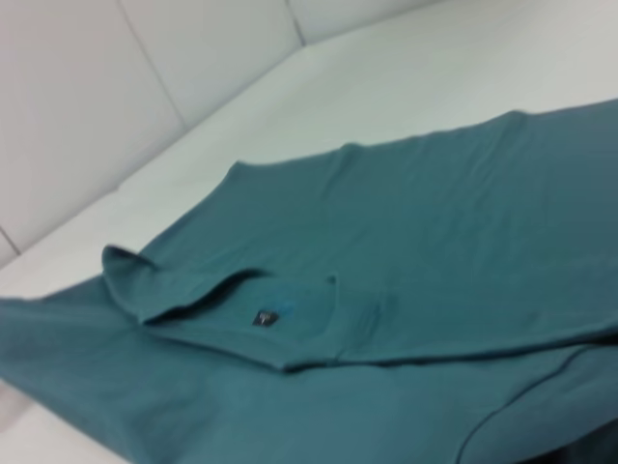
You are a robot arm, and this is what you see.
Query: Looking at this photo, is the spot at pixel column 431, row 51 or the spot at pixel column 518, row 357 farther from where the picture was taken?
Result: spot at pixel column 431, row 51
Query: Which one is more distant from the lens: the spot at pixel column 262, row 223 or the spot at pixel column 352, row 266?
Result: spot at pixel column 262, row 223
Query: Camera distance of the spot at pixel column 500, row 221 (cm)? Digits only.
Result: 42.5
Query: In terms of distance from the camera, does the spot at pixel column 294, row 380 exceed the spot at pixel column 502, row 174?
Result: no
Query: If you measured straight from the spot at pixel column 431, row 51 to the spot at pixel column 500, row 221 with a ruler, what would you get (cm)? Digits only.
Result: 55.8
